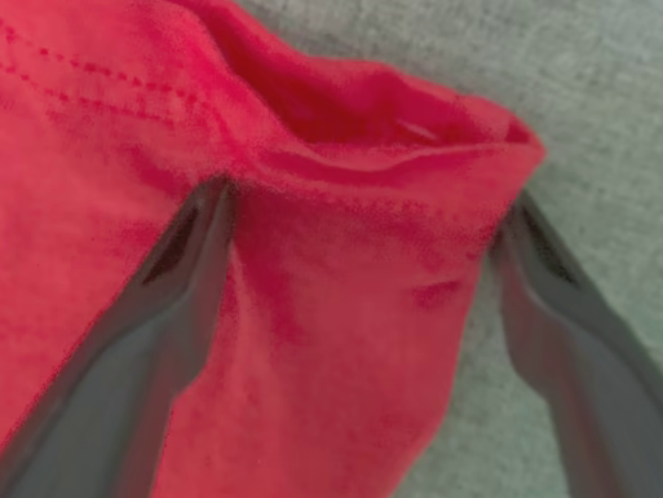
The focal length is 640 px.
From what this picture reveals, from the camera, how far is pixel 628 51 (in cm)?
9.3

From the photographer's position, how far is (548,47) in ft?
0.310

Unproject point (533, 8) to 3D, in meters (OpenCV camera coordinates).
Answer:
(0.031, -0.037, 0.093)

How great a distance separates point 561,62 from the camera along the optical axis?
9.5 centimetres

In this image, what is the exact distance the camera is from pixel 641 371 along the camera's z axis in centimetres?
7.3

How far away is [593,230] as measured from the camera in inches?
4.02

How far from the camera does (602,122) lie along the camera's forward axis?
0.317ft

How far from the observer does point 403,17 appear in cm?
9.6

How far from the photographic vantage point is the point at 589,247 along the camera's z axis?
0.103 m

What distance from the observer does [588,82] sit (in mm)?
95
